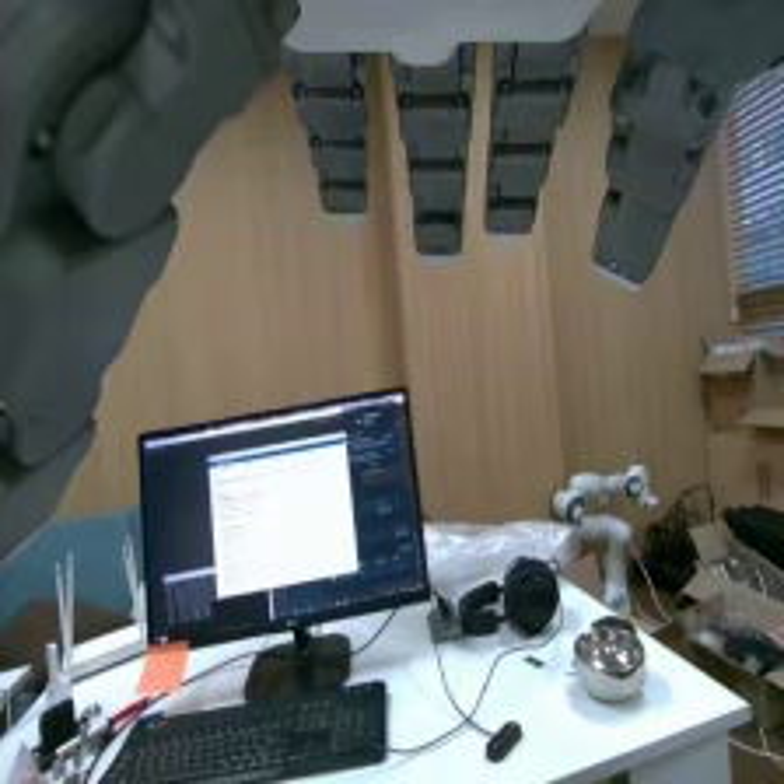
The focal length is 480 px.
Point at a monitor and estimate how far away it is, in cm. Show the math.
Pixel: (292, 519)
Edge pixels: (144, 565), (422, 533)
Size in the image = √((422 − 144)² + (565 − 533)²) = 280 px
Physical size ≈ 54.2 cm
Depth = focal length × physical size / size in the image = 480 × 54.2 / 280 = 92.9 cm
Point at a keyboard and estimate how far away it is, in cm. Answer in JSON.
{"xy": [348, 729], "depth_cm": 75.6}
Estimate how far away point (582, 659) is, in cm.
77.8
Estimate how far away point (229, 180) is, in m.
2.586
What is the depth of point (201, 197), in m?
2.555
